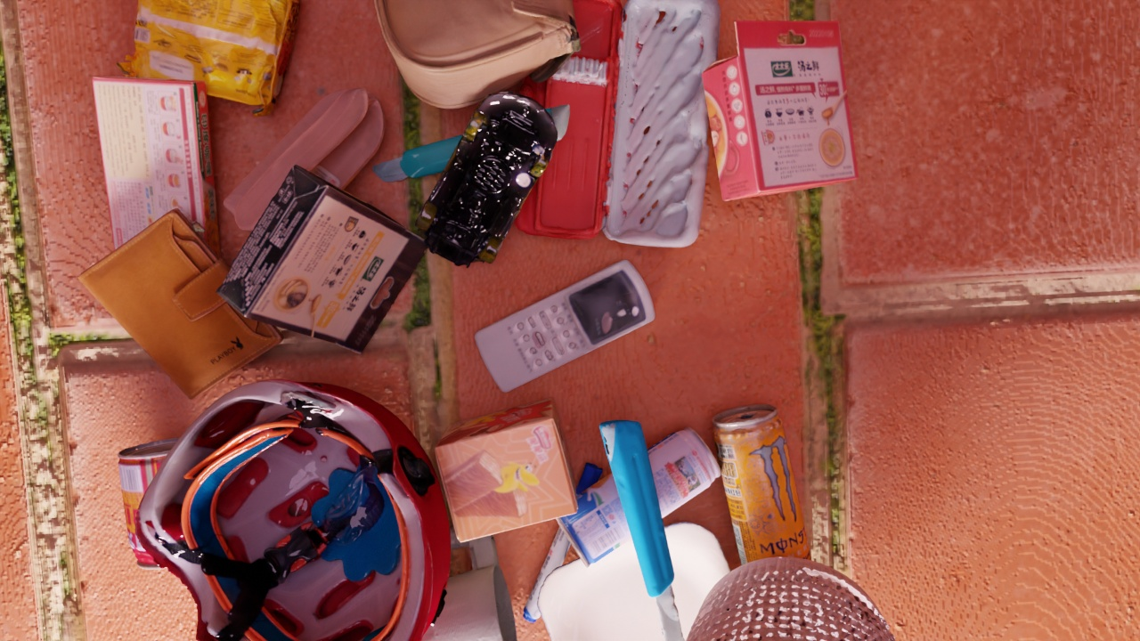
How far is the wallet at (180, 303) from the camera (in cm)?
65.2
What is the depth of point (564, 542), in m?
0.692
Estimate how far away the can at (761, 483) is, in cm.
68.0
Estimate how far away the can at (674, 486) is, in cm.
67.1
